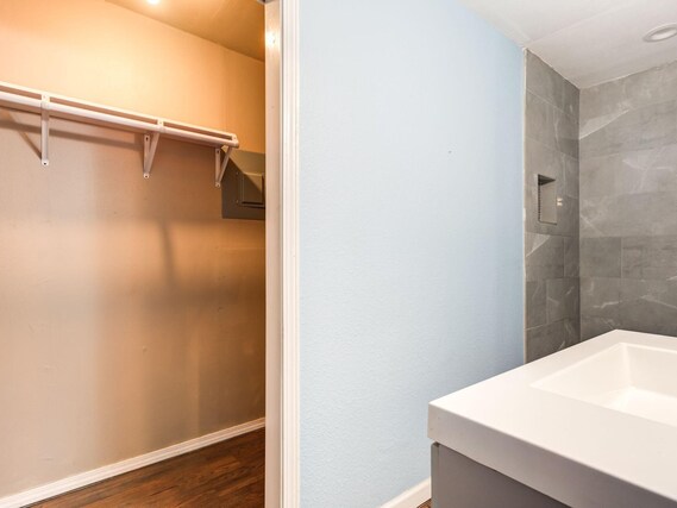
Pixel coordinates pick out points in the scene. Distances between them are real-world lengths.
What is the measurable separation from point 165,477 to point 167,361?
56 centimetres

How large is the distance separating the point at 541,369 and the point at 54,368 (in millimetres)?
2013

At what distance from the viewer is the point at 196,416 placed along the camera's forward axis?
2106 millimetres

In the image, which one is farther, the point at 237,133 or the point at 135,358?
the point at 237,133

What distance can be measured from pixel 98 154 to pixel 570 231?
2.90 m

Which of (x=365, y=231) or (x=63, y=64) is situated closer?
(x=365, y=231)

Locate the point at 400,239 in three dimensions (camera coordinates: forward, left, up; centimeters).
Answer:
(145, -25, 6)

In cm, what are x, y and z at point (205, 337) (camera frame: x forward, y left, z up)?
(214, 78, -49)

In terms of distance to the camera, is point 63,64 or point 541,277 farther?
point 541,277

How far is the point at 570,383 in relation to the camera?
2.85 ft

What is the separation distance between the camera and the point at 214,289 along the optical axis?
218 centimetres

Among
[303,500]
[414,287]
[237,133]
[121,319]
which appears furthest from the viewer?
[237,133]

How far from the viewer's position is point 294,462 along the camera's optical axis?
1.14 meters

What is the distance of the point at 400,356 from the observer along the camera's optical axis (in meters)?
1.45

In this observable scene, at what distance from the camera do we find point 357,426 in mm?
1320

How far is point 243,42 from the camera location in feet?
6.97

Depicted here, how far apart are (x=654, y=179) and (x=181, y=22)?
2.97 meters

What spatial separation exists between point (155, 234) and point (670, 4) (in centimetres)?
284

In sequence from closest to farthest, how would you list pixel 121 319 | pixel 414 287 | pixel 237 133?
pixel 414 287 → pixel 121 319 → pixel 237 133

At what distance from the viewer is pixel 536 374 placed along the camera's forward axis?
84cm

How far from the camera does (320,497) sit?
1.21m

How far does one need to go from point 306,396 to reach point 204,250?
50.2 inches

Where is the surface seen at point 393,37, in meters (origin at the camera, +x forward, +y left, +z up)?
(1.42, -0.22, 0.86)
